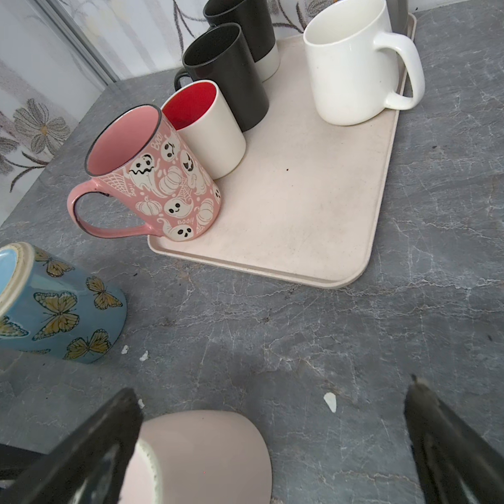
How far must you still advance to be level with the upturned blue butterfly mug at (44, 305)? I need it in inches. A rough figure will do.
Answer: 5 in
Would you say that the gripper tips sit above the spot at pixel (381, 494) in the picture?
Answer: Yes
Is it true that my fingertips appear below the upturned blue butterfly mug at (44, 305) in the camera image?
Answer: Yes
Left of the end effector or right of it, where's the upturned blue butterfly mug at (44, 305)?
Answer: Left
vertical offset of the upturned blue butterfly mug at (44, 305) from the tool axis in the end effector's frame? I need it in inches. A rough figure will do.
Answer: 3 in down
